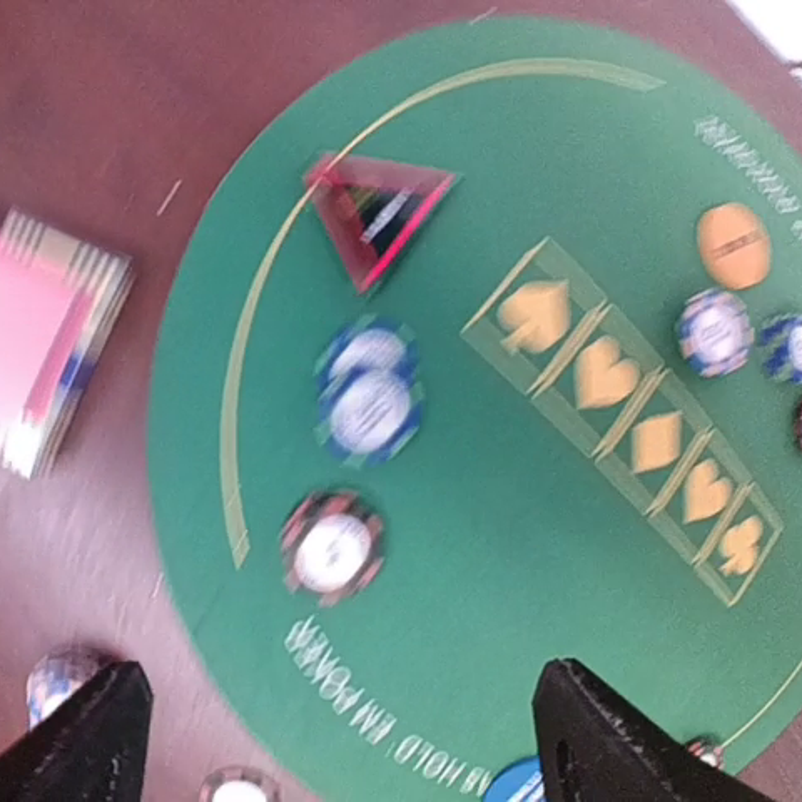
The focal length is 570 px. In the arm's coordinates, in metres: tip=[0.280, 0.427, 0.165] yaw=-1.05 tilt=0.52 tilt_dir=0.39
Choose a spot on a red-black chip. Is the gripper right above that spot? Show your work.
Red-black chip: pixel (331, 545)
Where the gripper would land: (317, 565)
Error right in the picture: about 0.006 m
Error up in the picture: about 0.008 m
Picture right, in the arm's axes = (cos(yaw), sin(yaw)) = (cos(-1.05), sin(-1.05)) = (0.498, -0.867)
Picture up, in the arm's axes = (-sin(yaw), cos(yaw)) = (0.867, 0.498)
Move = error right * picture right + error up * picture up = 0.006 * (0.498, -0.867) + 0.008 * (0.867, 0.498) = (0.010, -0.001) m
Goal = tip + move = (0.280, 0.427) + (0.010, -0.001) = (0.290, 0.426) m
Length of the move = sqrt(0.010^2 + (-0.001)^2) = 0.010 m
Lined up (within 0.02 m)? 0.010 < 0.02, so yes
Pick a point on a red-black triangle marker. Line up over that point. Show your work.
Red-black triangle marker: pixel (378, 209)
Where the gripper would land: (317, 565)
Error right in the picture: about 0.027 m
Error up in the picture: about 0.150 m
Picture right, in the arm's axes = (cos(yaw), sin(yaw)) = (cos(-1.05), sin(-1.05)) = (0.498, -0.867)
Picture up, in the arm's axes = (-sin(yaw), cos(yaw)) = (0.867, 0.498)
Move = error right * picture right + error up * picture up = 0.027 * (0.498, -0.867) + 0.150 * (0.867, 0.498) = (0.143, 0.051) m
Goal = tip + move = (0.280, 0.427) + (0.143, 0.051) = (0.423, 0.478) m
Length of the move = sqrt(0.143^2 + 0.051^2) = 0.152 m
Lined up before the move (within 0.02 m)? 0.152 >= 0.02, so no
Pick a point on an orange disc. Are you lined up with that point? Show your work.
Orange disc: pixel (737, 246)
Where the gripper would land: (317, 565)
Error right in the picture: about 0.241 m
Error up in the picture: about 0.155 m
Picture right, in the arm's axes = (cos(yaw), sin(yaw)) = (cos(-1.05), sin(-1.05)) = (0.498, -0.867)
Picture up, in the arm's axes = (-sin(yaw), cos(yaw)) = (0.867, 0.498)
Move = error right * picture right + error up * picture up = 0.241 * (0.498, -0.867) + 0.155 * (0.867, 0.498) = (0.254, -0.132) m
Goal = tip + move = (0.280, 0.427) + (0.254, -0.132) = (0.534, 0.295) m
Length of the move = sqrt(0.254^2 + (-0.132)^2) = 0.286 m
Lined up (within 0.02 m)? 0.286 >= 0.02, so no
